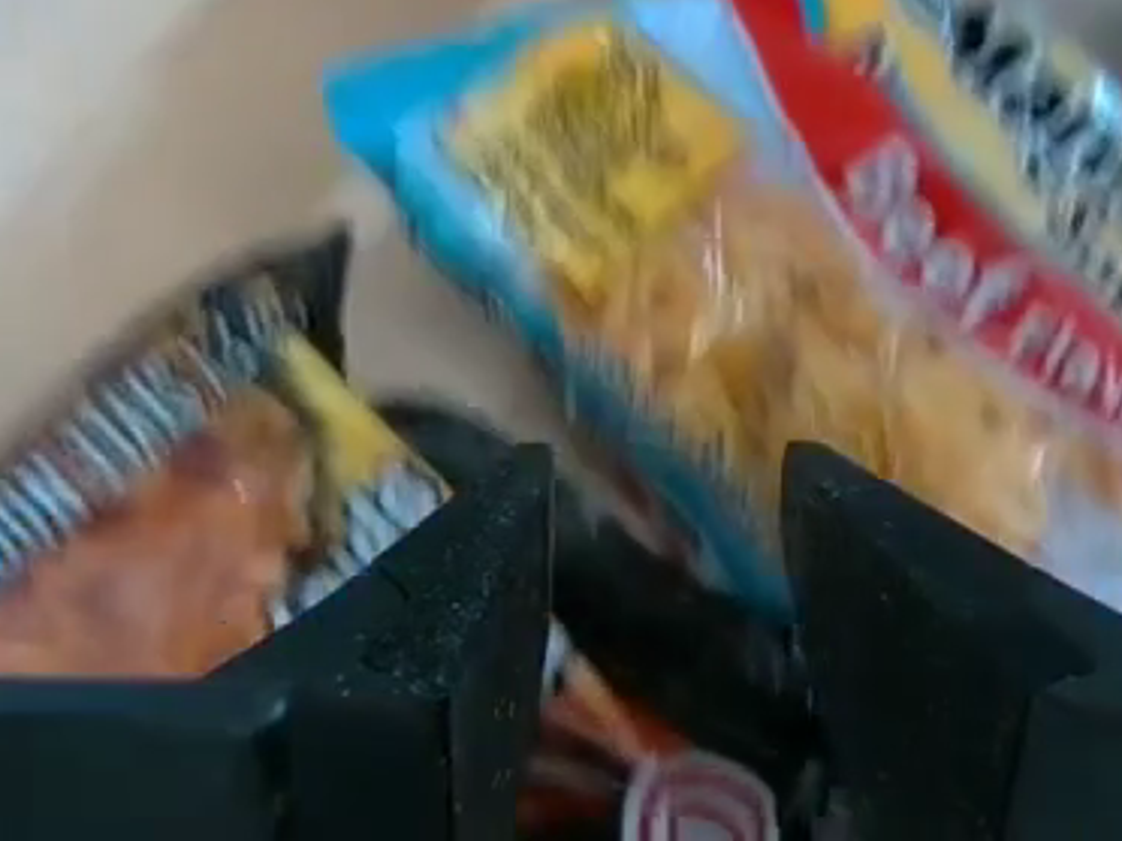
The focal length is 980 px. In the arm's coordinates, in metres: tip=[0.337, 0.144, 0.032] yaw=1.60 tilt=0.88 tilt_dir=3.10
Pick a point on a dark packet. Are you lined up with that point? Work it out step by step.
Dark packet: at (610, 706)
Spot straight below the gripper: (641, 528)
Gap right in the picture ≈ -0.004 m
Gap up in the picture ≈ -0.022 m
Picture right, in the arm's axes = (cos(yaw), sin(yaw)) = (cos(1.60), sin(1.60)) = (-0.029, 1.000)
Picture up, in the arm's axes = (-sin(yaw), cos(yaw)) = (-1.000, -0.029)
Move = gap right × picture right + gap up × picture up = -0.004 × (-0.029, 1.000) + (-0.022) × (-1.000, -0.029) = (0.022, -0.003) m
Target = tip + move = (0.337, 0.144) + (0.022, -0.003) = (0.359, 0.141) m
Length of the move = √(0.022² + (-0.003)²) = 0.022 m
Lined up (within 0.02 m)? 0.022 ≥ 0.02, so no
